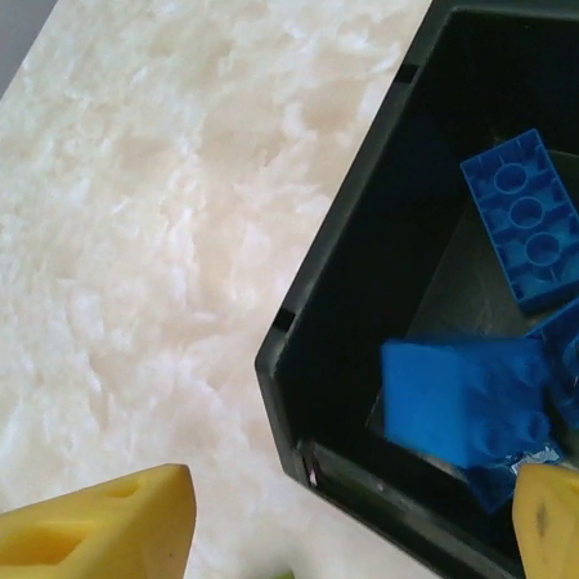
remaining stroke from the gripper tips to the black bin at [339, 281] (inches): 3.3
